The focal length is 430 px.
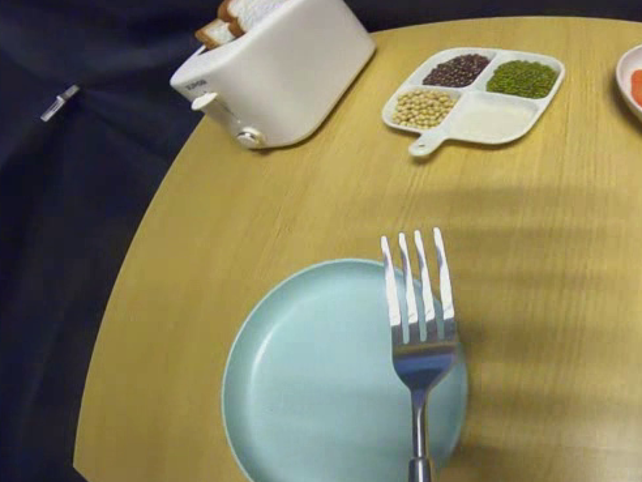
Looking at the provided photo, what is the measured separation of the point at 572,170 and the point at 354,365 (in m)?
0.248

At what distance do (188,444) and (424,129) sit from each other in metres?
0.411

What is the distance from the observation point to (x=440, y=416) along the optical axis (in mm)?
244

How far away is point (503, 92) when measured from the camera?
0.372m

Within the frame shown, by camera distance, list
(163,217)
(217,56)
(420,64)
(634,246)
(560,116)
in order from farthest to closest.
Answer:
(163,217)
(420,64)
(217,56)
(560,116)
(634,246)

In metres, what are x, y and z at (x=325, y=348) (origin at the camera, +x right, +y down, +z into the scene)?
(0.002, 0.094, 0.322)

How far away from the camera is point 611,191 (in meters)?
0.273

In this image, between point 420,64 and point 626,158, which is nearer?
point 626,158

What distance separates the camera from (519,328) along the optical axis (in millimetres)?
255

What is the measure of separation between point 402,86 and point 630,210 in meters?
0.286

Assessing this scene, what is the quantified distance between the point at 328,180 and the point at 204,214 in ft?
0.614

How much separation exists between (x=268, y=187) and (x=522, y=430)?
1.274 ft

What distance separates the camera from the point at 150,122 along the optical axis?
3.167ft

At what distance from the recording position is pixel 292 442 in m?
0.296

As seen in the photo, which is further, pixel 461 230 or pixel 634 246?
pixel 461 230

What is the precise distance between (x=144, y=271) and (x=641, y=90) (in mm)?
619

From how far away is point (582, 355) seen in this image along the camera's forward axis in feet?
0.728

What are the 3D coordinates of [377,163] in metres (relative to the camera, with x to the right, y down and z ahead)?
(0.051, -0.088, 0.415)

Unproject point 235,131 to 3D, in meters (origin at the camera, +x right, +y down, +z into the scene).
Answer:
(-0.107, -0.154, 0.496)

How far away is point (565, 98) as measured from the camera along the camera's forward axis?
1.147 feet

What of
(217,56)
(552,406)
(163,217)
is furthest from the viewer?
(163,217)

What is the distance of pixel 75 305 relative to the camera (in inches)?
34.82

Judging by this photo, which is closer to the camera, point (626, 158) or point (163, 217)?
point (626, 158)
